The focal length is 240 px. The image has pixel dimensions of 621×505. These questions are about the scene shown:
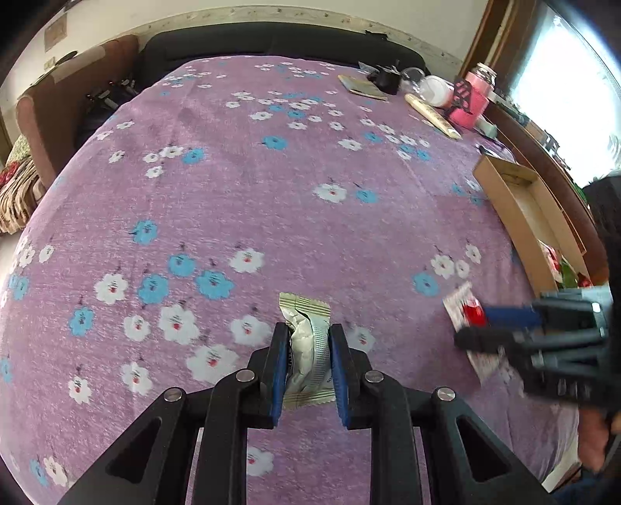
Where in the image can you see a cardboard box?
(516, 218)

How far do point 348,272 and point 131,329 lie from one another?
0.473 ft

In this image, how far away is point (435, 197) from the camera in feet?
0.731

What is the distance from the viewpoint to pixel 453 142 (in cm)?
32.9

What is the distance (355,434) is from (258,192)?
0.180m

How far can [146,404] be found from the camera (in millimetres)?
92

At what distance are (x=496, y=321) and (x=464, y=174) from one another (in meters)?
0.244

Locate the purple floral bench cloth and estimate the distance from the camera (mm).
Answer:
(272, 187), 186 mm

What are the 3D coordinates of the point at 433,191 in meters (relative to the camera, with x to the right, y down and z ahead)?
(0.139, -0.084, 0.227)

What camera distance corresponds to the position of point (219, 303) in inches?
5.16

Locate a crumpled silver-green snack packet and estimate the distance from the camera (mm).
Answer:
[307,342], 105 mm

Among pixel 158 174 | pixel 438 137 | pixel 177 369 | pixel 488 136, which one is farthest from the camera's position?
pixel 488 136

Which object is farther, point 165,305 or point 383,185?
point 383,185

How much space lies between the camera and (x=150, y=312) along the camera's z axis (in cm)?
11.8

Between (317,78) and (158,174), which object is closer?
(158,174)

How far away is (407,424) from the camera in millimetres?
53

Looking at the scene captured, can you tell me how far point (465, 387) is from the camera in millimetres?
125

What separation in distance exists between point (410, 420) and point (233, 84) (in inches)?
18.20

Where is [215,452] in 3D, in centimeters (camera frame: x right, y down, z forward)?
(-2.4, 4.7, 4.4)

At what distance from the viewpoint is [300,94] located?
0.304 m
